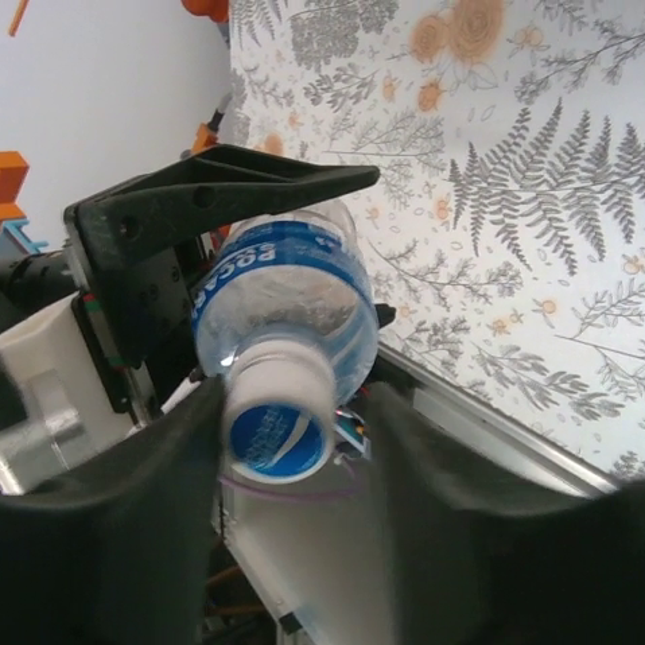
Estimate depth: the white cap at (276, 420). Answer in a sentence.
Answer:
The white cap at (276, 420) sits about 131 mm away.
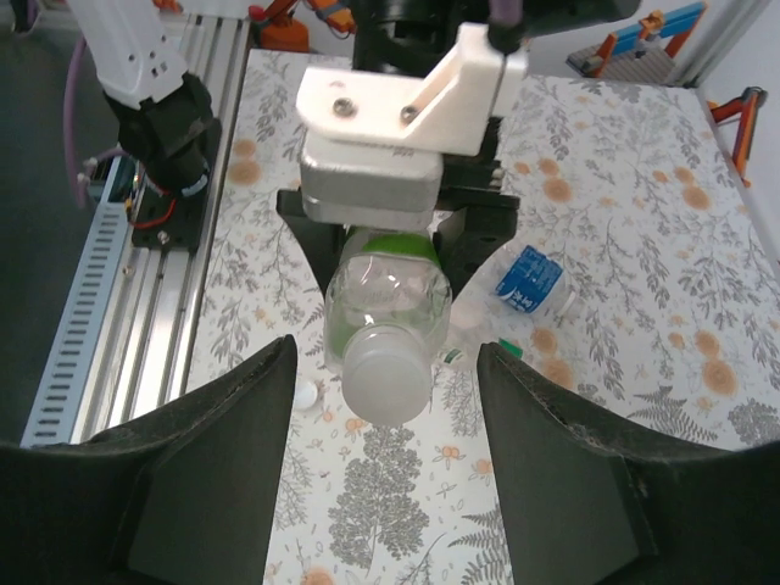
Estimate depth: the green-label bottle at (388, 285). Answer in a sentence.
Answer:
The green-label bottle at (388, 285) sits about 207 mm away.
